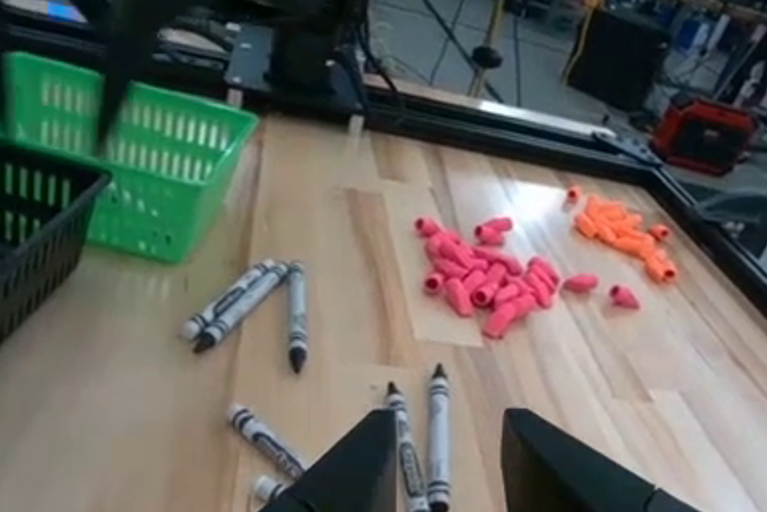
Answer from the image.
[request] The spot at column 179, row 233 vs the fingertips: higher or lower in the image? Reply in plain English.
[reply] The spot at column 179, row 233 is higher in the image.
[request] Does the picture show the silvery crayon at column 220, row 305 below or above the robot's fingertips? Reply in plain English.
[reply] In the picture, the silvery crayon at column 220, row 305 is above the robot's fingertips.
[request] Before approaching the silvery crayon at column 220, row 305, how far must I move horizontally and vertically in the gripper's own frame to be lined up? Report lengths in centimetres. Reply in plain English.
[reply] The alignment correction needed for the silvery crayon at column 220, row 305 in the gripper's frame is 9.8 centimetres left and 5.1 centimetres down.
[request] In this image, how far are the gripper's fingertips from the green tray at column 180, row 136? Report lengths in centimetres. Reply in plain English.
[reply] The Euclidean distance from the gripper fingertips to the green tray is 36.0 centimetres.
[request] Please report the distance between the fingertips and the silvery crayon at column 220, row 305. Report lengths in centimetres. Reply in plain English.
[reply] From the fingertips, the distance to the silvery crayon at column 220, row 305 comes to 23.6 centimetres.
